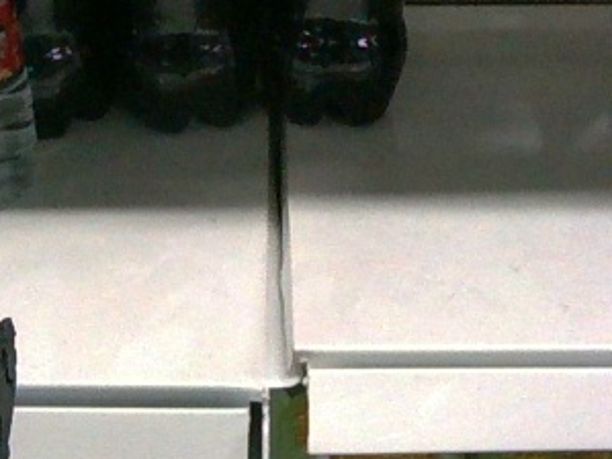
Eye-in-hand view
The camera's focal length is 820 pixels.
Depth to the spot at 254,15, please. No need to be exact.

17 in

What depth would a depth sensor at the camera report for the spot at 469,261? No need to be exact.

14 in

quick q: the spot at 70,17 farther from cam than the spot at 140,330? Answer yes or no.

yes

